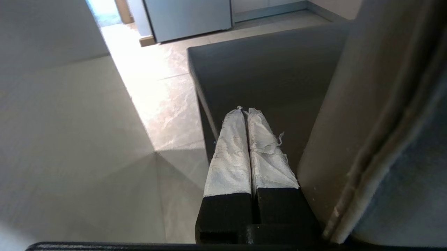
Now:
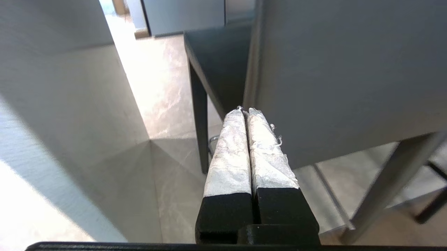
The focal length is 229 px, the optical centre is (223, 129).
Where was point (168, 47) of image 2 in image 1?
[174, 53]
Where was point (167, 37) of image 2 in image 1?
[173, 42]
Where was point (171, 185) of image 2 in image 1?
[178, 201]
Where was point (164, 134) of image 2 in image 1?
[170, 144]
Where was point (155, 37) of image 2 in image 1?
[161, 43]
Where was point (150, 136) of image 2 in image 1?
[155, 148]
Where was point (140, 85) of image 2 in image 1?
[146, 94]
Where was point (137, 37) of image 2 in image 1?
[142, 45]
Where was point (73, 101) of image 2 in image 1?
[35, 126]
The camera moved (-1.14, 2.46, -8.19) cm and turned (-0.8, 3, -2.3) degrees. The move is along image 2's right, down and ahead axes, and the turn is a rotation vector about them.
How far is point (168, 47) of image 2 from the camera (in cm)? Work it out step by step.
In image 1: (174, 53)
Lens distortion: small
Corrected for the turn = (174, 53) rotated by (0.8, -3, 2.3) degrees = (164, 46)
Parallax in x = 164 - 168 = -4 px, too small to triangulate
Depth ~ 184.6 cm
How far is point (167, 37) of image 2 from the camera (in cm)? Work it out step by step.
In image 1: (173, 42)
Lens distortion: small
Corrected for the turn = (173, 42) rotated by (0.8, -3, 2.3) degrees = (164, 35)
Parallax in x = 164 - 167 = -3 px, too small to triangulate
Depth ~ 194.2 cm
